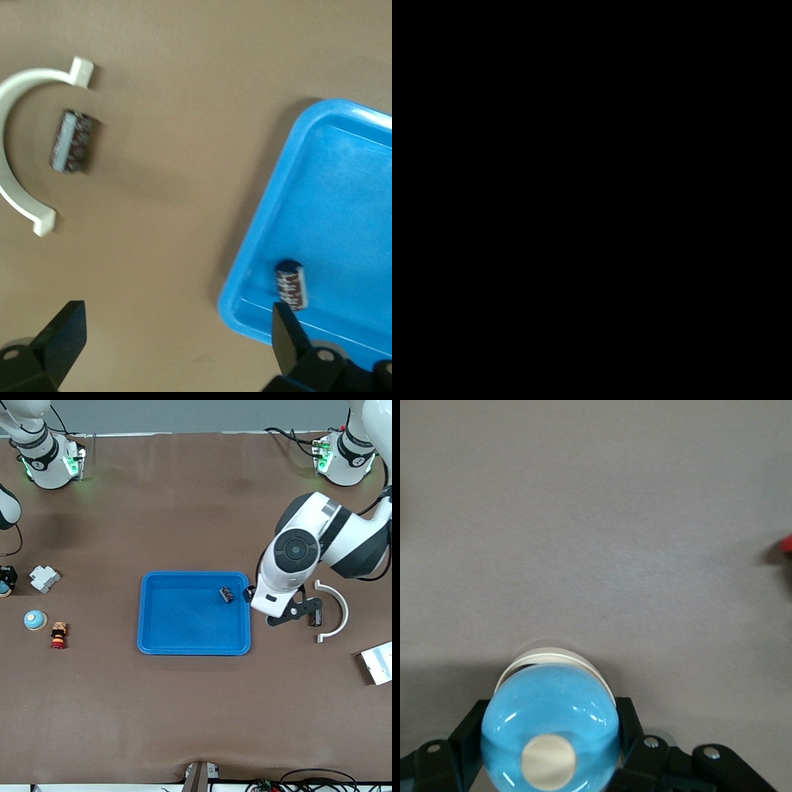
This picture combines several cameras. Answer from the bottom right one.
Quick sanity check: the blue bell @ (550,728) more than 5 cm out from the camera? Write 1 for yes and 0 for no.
1

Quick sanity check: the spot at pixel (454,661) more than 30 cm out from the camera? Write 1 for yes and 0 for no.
0

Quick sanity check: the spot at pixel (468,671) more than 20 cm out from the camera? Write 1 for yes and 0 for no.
0

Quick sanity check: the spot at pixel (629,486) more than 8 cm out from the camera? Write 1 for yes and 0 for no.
1

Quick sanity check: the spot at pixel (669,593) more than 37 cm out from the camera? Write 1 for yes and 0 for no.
0

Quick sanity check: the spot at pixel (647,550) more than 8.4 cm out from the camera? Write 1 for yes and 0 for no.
1

